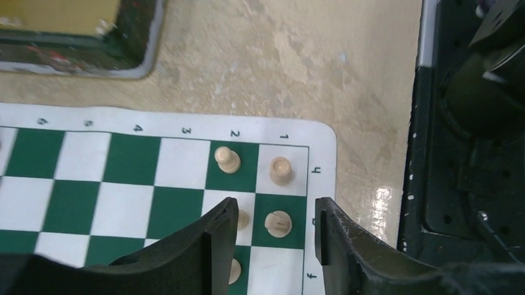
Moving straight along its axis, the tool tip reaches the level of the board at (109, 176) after 5.4 cm.
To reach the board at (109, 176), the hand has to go left.
